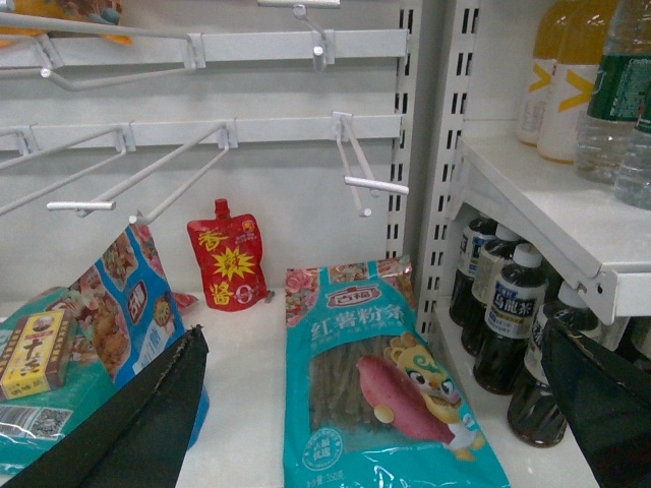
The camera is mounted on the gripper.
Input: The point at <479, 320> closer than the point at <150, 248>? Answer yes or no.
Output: No
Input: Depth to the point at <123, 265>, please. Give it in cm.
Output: 36cm
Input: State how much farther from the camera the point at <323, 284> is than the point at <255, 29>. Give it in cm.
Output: 16cm
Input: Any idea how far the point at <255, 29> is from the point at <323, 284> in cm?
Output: 36cm
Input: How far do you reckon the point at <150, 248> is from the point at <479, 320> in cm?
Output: 44cm
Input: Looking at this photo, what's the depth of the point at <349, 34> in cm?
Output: 47cm
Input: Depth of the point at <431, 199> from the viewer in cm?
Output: 62cm
